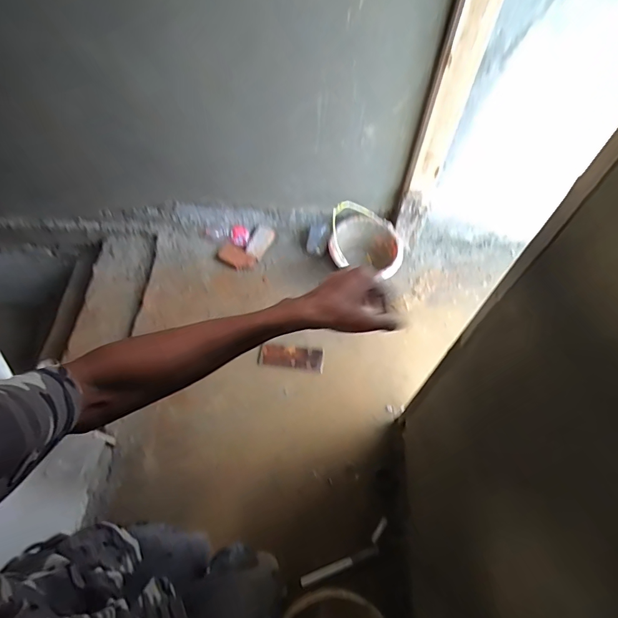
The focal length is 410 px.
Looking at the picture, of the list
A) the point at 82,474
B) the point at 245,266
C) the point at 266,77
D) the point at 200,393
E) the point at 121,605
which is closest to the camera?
the point at 121,605

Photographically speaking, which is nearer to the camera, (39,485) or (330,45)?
(39,485)

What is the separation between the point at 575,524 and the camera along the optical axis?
21.59 inches

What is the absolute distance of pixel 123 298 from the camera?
197.5 centimetres

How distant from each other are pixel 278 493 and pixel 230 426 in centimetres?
31.0

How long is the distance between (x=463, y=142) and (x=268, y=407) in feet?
4.22

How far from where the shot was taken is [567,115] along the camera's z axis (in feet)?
4.75

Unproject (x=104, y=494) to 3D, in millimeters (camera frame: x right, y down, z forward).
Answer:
(-713, 646, 1442)

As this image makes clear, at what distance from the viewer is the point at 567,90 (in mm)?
1367

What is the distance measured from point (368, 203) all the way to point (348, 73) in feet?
1.89

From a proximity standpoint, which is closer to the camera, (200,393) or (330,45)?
(330,45)

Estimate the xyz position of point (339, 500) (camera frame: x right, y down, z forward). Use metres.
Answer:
(0.106, 0.670, 1.448)

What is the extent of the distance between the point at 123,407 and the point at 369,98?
4.714 feet

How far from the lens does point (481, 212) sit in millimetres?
1899

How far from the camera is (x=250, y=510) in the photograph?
4.786 ft

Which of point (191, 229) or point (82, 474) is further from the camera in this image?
point (191, 229)

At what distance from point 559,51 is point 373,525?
1612mm

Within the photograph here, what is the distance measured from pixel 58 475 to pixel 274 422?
727 mm

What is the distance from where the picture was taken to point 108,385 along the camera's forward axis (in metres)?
0.39

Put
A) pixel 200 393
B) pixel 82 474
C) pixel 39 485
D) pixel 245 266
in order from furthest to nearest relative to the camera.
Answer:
pixel 245 266, pixel 200 393, pixel 82 474, pixel 39 485

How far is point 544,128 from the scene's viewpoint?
150.9cm

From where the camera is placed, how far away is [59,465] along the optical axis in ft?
3.75

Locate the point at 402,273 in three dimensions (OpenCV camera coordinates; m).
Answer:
(0.446, -0.172, 1.976)
